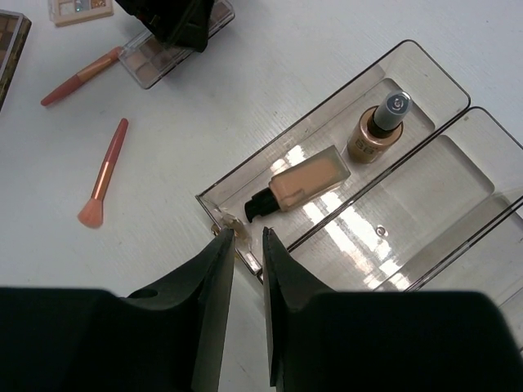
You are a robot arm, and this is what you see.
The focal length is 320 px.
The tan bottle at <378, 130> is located 6.3 inches from the end effector's fingertips.
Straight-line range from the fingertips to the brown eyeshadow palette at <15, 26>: 16.2 inches.
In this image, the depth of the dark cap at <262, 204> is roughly 11.4 inches.
